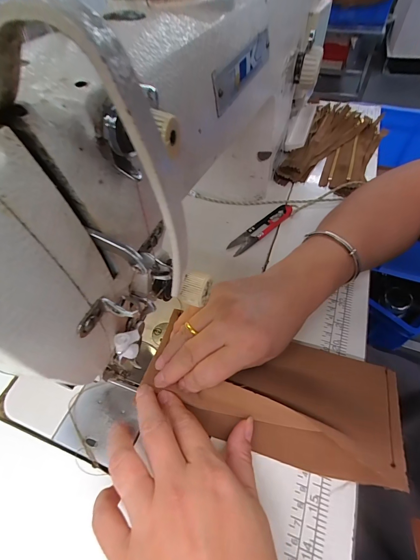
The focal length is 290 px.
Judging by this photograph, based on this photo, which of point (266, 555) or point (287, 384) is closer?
point (266, 555)

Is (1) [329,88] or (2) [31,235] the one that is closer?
(2) [31,235]

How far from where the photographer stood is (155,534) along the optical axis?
156mm

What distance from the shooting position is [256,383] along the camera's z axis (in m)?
0.25

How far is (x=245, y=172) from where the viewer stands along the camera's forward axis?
36.2 cm

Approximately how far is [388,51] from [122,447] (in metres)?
2.81

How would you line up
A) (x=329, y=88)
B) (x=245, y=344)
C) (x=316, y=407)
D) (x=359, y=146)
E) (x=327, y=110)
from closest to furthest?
1. (x=245, y=344)
2. (x=316, y=407)
3. (x=359, y=146)
4. (x=327, y=110)
5. (x=329, y=88)

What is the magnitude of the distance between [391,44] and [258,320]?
276.6 cm

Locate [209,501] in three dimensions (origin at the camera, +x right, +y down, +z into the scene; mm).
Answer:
(0, 126, 164)

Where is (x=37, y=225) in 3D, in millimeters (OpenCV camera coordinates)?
(-53, -17, 89)

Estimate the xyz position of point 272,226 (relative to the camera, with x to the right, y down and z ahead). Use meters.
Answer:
(0.079, -0.067, 0.363)

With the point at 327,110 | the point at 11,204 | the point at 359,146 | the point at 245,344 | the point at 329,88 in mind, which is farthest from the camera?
the point at 329,88

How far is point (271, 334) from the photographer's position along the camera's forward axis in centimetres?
21.3

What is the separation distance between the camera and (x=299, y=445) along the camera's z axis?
22.0cm

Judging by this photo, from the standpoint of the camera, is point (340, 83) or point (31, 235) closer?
point (31, 235)

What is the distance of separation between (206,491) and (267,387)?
0.10m

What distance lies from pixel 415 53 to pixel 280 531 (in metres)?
2.91

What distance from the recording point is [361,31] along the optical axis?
1705 millimetres

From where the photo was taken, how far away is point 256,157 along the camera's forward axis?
343mm

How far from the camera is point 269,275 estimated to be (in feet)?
0.85

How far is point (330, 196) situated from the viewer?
1.286 ft

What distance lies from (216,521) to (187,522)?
0.051 ft

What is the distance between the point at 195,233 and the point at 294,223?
12.9 centimetres
